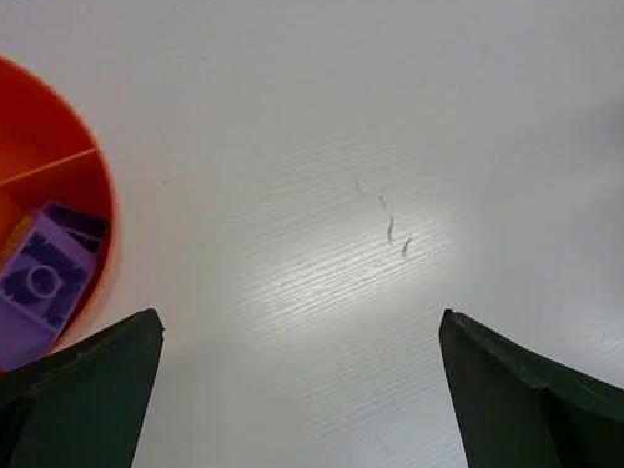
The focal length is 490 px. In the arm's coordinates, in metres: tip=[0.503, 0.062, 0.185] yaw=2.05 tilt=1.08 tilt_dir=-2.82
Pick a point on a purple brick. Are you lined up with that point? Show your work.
Purple brick: at (11, 316)
Spot straight below the gripper: (235, 341)
Gap right in the picture: about -0.094 m
Gap up in the picture: about 0.005 m
Picture right, in the arm's axes = (cos(yaw), sin(yaw)) = (cos(2.05), sin(2.05)) = (-0.461, 0.887)
Picture up, in the arm's axes = (-sin(yaw), cos(yaw)) = (-0.887, -0.461)
Move = gap right * picture right + gap up * picture up = -0.094 * (-0.461, 0.887) + 0.005 * (-0.887, -0.461) = (0.039, -0.086) m
Target = tip + move = (0.503, 0.062) + (0.039, -0.086) = (0.542, -0.024) m
Length of the move = sqrt(0.039^2 + (-0.086)^2) = 0.094 m
Lined up (within 0.02 m)? 0.094 >= 0.02, so no
